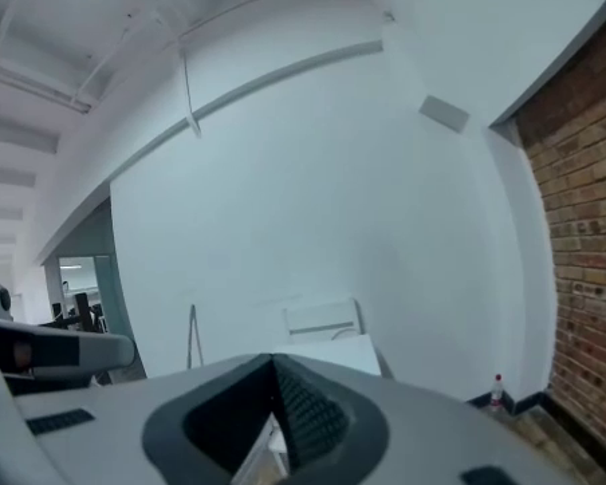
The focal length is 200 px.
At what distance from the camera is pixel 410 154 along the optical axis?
861 millimetres

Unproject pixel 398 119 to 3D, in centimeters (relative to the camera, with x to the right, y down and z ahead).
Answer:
(47.3, -58.7, 87.3)

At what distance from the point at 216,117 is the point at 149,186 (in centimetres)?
65.8

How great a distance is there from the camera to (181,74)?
106.8cm

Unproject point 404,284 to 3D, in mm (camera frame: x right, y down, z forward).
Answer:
(446, 181, 850)

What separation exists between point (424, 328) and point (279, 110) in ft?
4.22

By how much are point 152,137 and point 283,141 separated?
968mm

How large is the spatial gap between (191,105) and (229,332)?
1.42 metres

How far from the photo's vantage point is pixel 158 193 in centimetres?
111.3

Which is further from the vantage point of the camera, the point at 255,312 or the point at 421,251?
the point at 255,312

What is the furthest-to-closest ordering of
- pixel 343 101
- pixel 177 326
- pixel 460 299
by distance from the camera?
pixel 177 326
pixel 343 101
pixel 460 299

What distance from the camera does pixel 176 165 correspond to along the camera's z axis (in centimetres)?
109.1

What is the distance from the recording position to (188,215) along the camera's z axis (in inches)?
41.70

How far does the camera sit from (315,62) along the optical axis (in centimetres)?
93.5

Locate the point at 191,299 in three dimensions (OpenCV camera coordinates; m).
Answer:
(-0.646, 0.333, 1.044)

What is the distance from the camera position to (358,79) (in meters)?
0.91

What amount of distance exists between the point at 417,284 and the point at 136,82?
2.59 metres

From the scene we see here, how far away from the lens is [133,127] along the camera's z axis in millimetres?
1145

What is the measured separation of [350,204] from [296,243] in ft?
0.98

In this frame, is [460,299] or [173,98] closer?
[460,299]

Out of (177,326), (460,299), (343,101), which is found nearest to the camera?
(460,299)

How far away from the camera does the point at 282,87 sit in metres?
0.98

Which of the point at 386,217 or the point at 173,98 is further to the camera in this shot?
the point at 173,98
